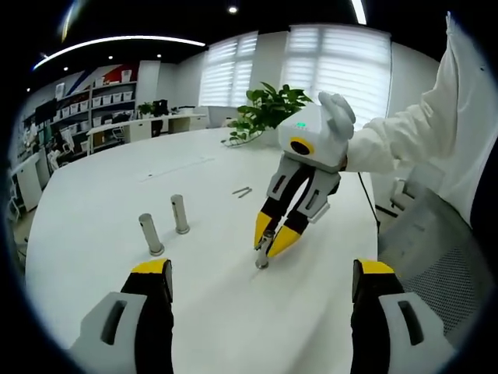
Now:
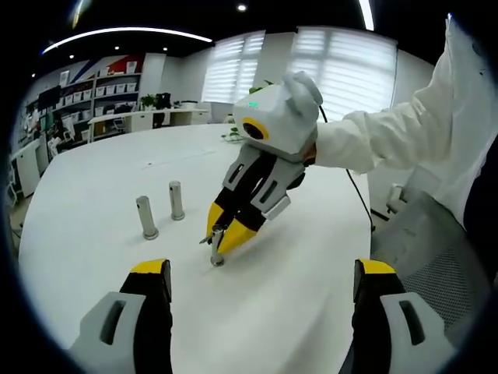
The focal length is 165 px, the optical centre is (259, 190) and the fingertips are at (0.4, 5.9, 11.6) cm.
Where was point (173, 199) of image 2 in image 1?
[176, 213]
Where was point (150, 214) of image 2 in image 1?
[154, 230]
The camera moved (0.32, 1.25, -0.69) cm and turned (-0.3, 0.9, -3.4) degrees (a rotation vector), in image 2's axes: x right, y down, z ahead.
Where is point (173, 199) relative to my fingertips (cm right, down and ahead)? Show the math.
Match in image 1: (176, 213)
Lens distortion: small
Without the rotation = (176, 213) rotated by (0.3, -0.9, 3.4) degrees = (172, 207)
Shift in y = 207 - 199 = 8 px, too small to triangulate
Depth by eye ~ 23.4 cm
Right of the camera ~ -13.5 cm
Down from the camera ~ 1.4 cm
From the fingertips = (right, down, depth) - fingertips = (-13.5, 1.4, 23.4) - (0.4, 5.9, 11.6) = (-13.9, -4.5, 11.8) cm
If I closed now, would that point be between the fingertips? no
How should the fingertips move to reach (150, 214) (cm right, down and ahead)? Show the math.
Match in image 1: (154, 230)
Lens distortion: too large to triangulate
Depth by eye ~ 19.2 cm
Right of the camera ~ -15.2 cm
Down from the camera ~ 3.4 cm
From the fingertips = (right, down, depth) - fingertips = (-15.2, 3.4, 19.2) - (0.4, 5.9, 11.6) = (-15.6, -2.5, 7.6) cm
If I closed now, would that point be between the fingertips? no
